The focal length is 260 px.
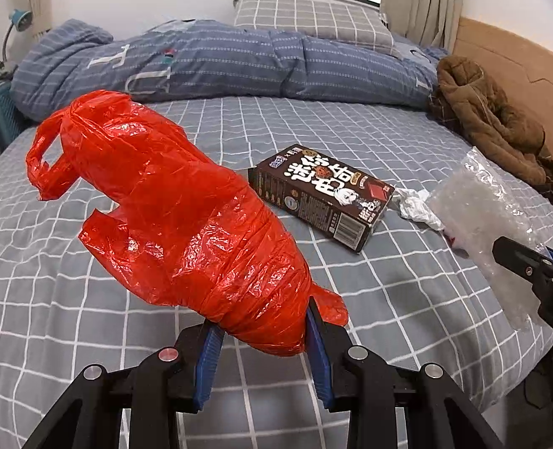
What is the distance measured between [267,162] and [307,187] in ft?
0.210

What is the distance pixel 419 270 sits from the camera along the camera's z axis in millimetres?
258

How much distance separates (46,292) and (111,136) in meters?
0.227

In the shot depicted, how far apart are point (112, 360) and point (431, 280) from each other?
322 mm

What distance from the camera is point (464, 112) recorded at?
2.148 ft

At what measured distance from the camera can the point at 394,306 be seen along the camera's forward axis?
0.219 m

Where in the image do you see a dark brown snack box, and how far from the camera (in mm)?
(323, 196), 264 mm

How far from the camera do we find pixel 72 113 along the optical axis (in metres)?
0.083

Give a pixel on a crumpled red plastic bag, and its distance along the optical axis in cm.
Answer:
(180, 230), 9.1 cm

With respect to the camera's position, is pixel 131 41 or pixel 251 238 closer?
pixel 251 238

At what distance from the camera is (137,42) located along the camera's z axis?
1.850ft

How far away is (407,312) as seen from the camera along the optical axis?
0.214 m

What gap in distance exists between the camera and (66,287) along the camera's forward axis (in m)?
0.193

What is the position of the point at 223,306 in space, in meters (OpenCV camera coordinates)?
(-0.019, 0.029, 0.086)

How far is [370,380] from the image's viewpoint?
0.197 feet

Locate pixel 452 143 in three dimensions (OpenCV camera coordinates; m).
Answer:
(0.560, -0.267, 0.654)

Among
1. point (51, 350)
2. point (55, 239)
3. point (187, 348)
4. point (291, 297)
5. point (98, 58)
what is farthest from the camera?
point (98, 58)

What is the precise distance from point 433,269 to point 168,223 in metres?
0.285

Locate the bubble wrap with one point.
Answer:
(483, 209)

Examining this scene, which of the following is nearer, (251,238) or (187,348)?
(187,348)
